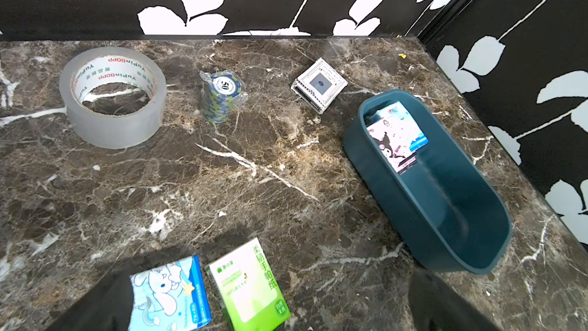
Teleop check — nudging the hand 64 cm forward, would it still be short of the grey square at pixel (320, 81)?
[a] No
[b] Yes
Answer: a
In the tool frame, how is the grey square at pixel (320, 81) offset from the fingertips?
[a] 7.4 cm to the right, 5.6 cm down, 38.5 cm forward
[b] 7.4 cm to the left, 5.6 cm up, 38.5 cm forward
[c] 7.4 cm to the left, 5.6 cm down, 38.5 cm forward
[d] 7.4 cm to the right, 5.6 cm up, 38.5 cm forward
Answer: a
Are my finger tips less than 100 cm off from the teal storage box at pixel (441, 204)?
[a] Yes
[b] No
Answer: a
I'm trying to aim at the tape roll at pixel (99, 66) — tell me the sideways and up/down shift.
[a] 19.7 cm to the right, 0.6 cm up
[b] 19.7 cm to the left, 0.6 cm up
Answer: b
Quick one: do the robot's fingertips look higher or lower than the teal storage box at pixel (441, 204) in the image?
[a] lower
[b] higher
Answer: a
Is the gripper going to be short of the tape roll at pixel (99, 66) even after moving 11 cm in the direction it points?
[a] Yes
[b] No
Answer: a
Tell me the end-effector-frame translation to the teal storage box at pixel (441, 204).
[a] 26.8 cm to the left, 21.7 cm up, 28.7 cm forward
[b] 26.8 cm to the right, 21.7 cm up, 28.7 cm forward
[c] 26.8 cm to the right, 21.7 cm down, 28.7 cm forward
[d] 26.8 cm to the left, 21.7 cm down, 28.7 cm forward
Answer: c
